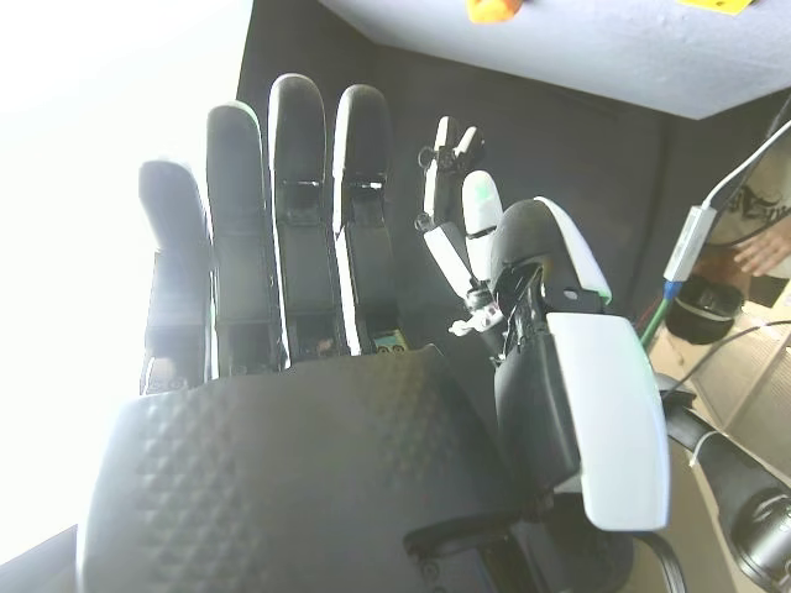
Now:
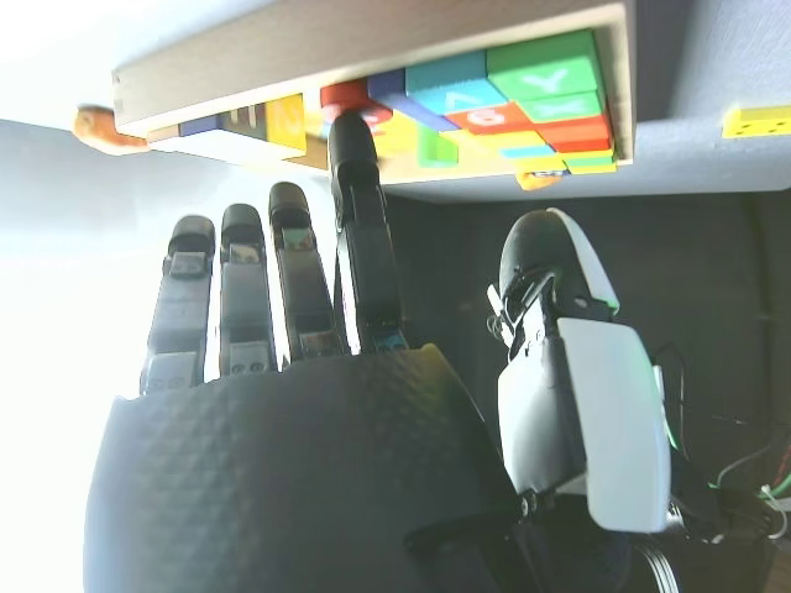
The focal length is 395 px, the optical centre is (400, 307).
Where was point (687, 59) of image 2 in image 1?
out of view
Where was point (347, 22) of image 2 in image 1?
out of view
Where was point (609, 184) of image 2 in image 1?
[555, 62]
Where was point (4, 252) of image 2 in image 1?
out of view
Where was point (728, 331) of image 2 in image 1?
[612, 243]
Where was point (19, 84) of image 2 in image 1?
out of view
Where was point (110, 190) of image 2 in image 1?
out of view
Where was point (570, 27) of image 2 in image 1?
out of view
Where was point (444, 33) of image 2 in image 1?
out of view
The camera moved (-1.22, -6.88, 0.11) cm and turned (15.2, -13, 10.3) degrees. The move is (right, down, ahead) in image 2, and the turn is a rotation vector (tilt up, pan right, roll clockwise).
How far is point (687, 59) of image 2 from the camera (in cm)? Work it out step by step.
Same point in image 1: out of view, so can't triangulate
Depth by eye ≈ 19.5 cm
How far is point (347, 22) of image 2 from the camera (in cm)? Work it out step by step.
Same point in image 1: out of view, so can't triangulate
Depth by eye ≈ 13.4 cm
